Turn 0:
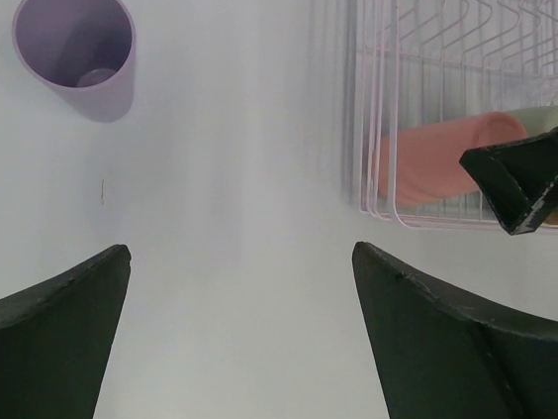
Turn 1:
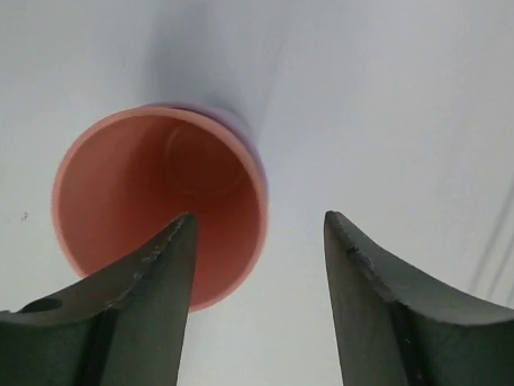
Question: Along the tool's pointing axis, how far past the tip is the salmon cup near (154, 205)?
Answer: Roughly 72 mm.

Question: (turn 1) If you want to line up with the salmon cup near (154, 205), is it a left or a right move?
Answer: Easy: left.

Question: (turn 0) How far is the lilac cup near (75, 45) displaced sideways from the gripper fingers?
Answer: I'd say 153 mm left.

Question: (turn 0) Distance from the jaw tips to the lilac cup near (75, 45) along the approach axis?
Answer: Roughly 258 mm.

